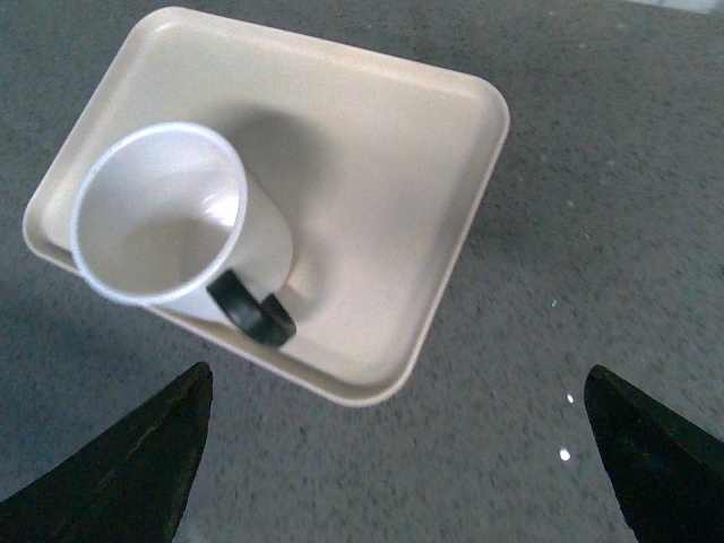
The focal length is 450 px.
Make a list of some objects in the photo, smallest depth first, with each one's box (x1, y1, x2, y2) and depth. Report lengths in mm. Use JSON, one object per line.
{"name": "white mug", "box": [70, 122, 295, 346], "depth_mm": 254}
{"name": "beige rectangular tray", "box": [24, 8, 509, 406], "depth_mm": 282}

